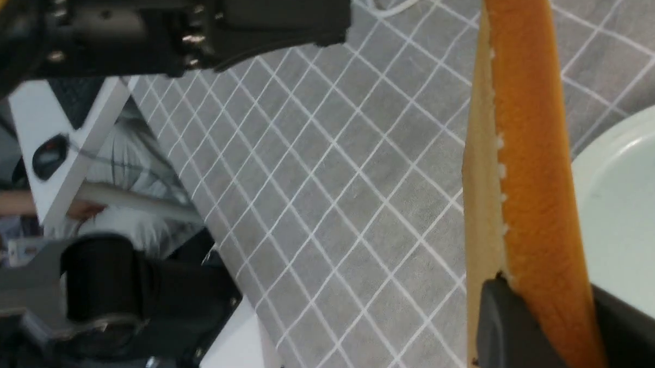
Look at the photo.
**For the spot at pixel (67, 337) and the spot at pixel (234, 182), which is farther from the camera? Return JSON.**
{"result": "spot at pixel (234, 182)"}

**depth of the spot at pixel (107, 276)
Answer in m. No need to be exact. Return JSON.**
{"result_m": 0.45}

**Find the distance between the spot at pixel (359, 336) and the spot at pixel (384, 51). Answer in m. No need to be exact. Return JSON.**
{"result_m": 0.27}

**0.27 metres: is the spot at pixel (384, 51) farther than that from the camera? Return JSON.**
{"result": true}

**need distance the spot at pixel (565, 47) to the spot at pixel (198, 360)
Answer in m. No need to be exact. Return JSON.**
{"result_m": 0.48}

